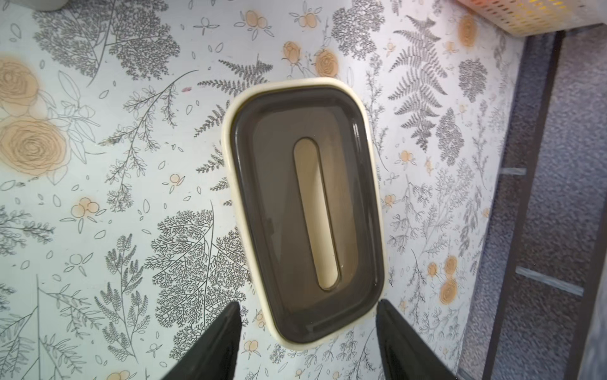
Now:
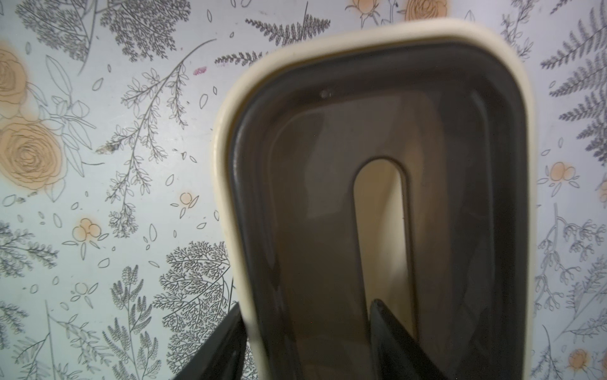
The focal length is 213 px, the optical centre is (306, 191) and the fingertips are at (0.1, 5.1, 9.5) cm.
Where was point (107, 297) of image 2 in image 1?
[101, 264]
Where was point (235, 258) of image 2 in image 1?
[238, 207]
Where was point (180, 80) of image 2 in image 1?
[171, 95]
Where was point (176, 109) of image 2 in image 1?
[168, 114]
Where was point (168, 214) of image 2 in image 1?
[160, 191]
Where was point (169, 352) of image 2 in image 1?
[158, 306]
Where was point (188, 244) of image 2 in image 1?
[176, 213]
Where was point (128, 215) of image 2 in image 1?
[125, 193]
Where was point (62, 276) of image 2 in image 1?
[56, 250]
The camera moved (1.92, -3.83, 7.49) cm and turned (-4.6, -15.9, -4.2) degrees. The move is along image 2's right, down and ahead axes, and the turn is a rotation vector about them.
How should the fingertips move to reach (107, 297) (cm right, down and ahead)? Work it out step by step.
Match in image 1: (101, 264)
Lens distortion: small
Corrected for the turn = (101, 264) rotated by (4.6, 15.9, 4.2) degrees = (192, 224)
Disparity in x = 192 - 107 = 85 px
Pixels from centre = 192 - 306 = -114 px
Depth = (focal length × move right - pixels from centre × move ahead) / disparity = (213 × 1.92 - (-114) × 7.49) / 85 = (408.96 - (-853.86)) / 85 = 1262.82 / 85 = 14.9 cm
Right of the camera ≈ -14.1 cm
Down from the camera ≈ 6.9 cm
From the fingertips = (right, down, depth) - fingertips = (-14.1, 6.9, 14.9) - (0.1, 5.1, 9.5) = (-14.2, 1.8, 5.4) cm
Between the fingers? no
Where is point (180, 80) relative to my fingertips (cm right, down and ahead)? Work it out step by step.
Match in image 1: (171, 95)
Lens distortion: small
Corrected for the turn = (171, 95) rotated by (4.6, 15.9, 4.2) degrees = (247, 80)
Disparity in x = 247 - 180 = 67 px
Pixels from centre = 247 - 306 = -59 px
Depth = (focal length × move right - pixels from centre × move ahead) / disparity = (213 × 1.92 - (-59) × 7.49) / 67 = (408.96 - (-441.91)) / 67 = 850.87 / 67 = 12.7 cm
Right of the camera ≈ -7.6 cm
Down from the camera ≈ -6.2 cm
From the fingertips = (right, down, depth) - fingertips = (-7.6, -6.2, 12.7) - (0.1, 5.1, 9.5) = (-7.7, -11.3, 3.2) cm
Between the fingers? no
